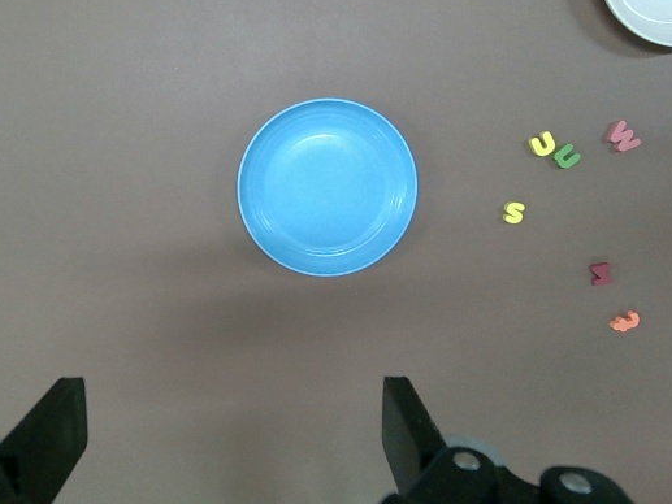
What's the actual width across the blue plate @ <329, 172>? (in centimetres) It's about 19.5 cm across.
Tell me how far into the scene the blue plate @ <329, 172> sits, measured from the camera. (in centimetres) Roughly 56.9 cm.
